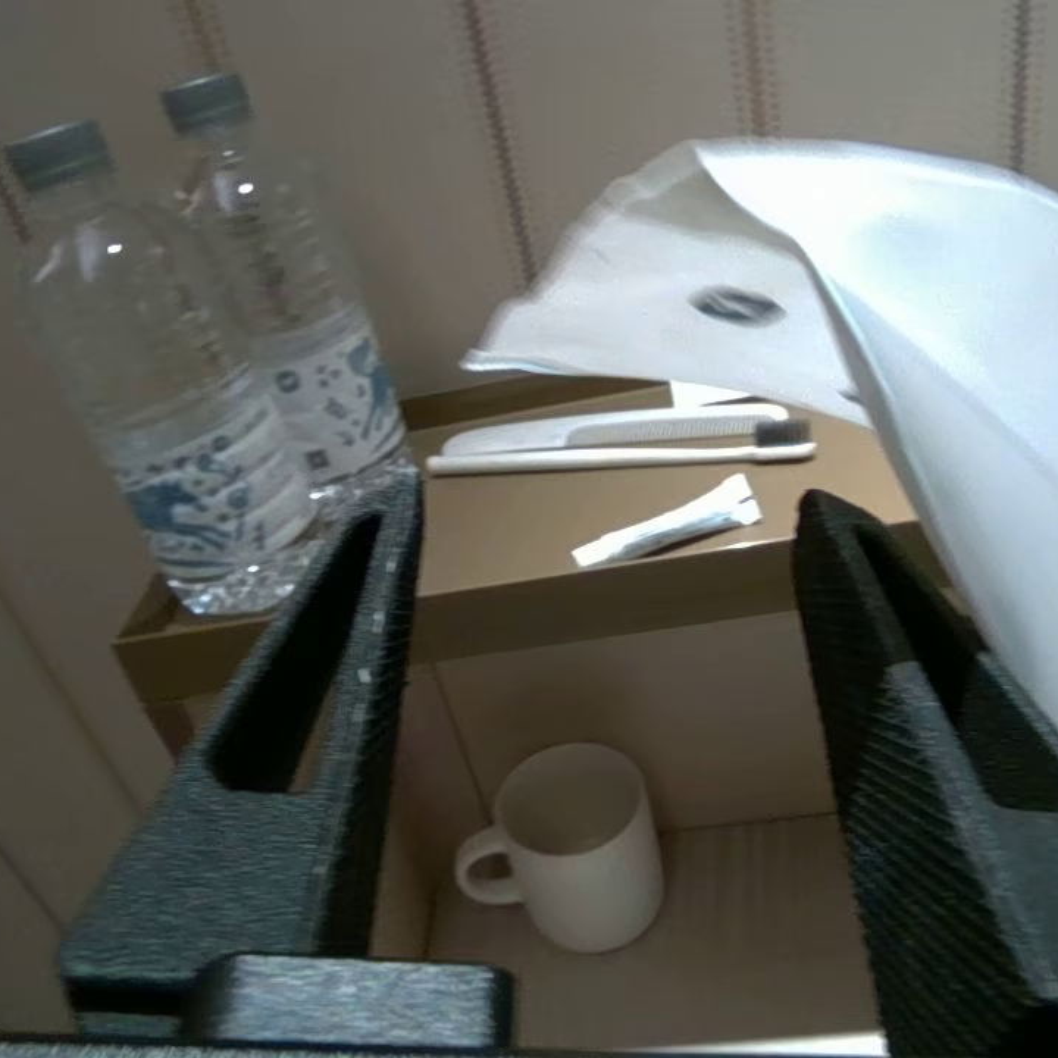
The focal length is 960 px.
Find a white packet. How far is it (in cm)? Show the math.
Position in the image: (723, 509)
Endpoints: (602, 564), (753, 494)
Apparent size = sqrt((753 - 602)^2 + (564 - 494)^2) = 166 px
Real size ≈ 6.3 cm
Distance from the camera = focal length * real size / apparent size = 960 * 6.3 / 166 = 36.4 cm
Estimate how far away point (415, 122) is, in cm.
45.3
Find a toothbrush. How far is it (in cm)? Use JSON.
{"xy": [782, 438], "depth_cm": 39.3}
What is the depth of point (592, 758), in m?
0.61
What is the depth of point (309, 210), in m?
0.39
